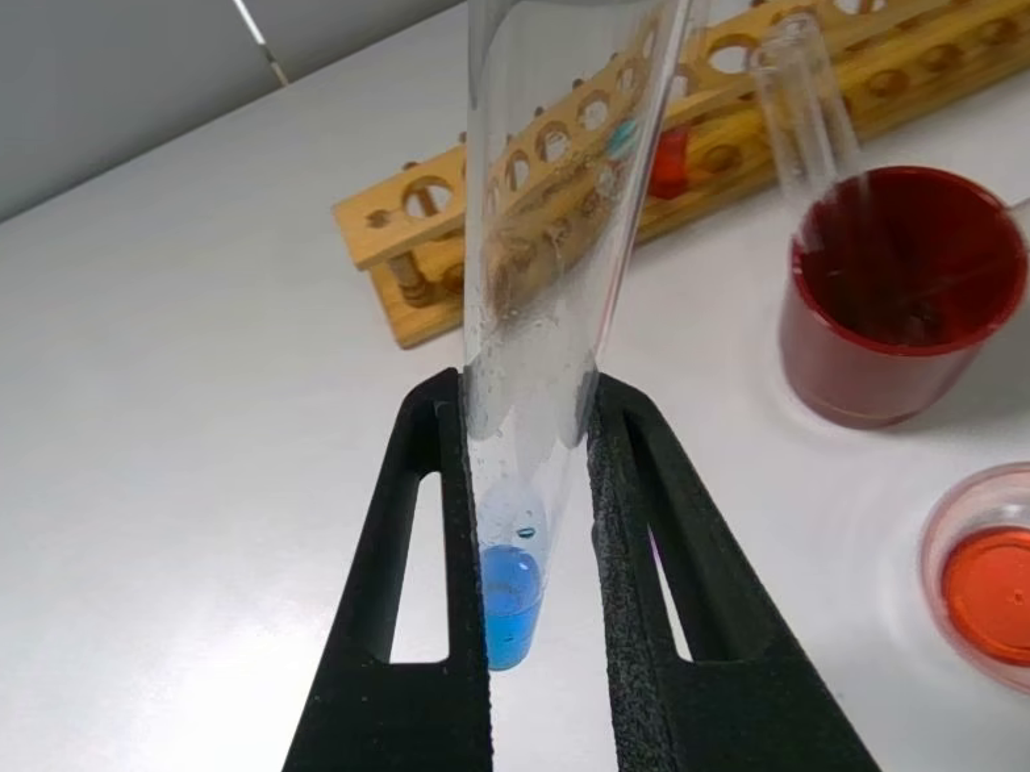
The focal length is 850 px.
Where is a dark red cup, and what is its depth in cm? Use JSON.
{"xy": [908, 287], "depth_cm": 36.2}
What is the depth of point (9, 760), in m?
0.423
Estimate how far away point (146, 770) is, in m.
0.404
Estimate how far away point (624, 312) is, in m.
0.433
